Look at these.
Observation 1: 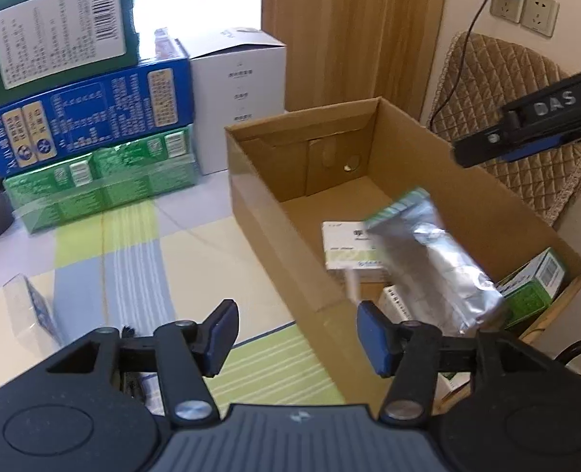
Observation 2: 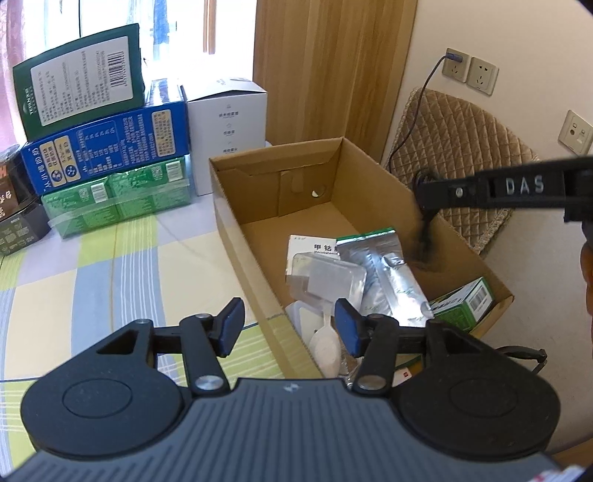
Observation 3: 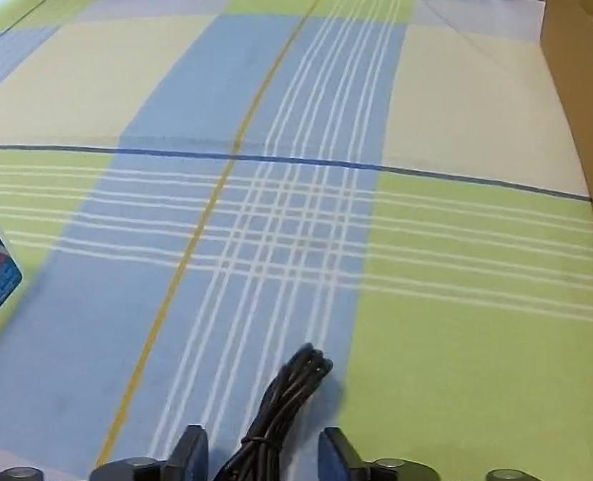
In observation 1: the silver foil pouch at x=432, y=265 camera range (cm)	32.2
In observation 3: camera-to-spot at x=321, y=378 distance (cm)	17.8
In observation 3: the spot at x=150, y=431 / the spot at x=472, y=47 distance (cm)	32.1
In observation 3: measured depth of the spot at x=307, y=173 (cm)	26.3
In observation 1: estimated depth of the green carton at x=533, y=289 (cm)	24.5
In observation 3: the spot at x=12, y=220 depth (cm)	25.5
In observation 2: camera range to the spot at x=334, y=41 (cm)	55.9
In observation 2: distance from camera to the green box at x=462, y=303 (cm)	21.7
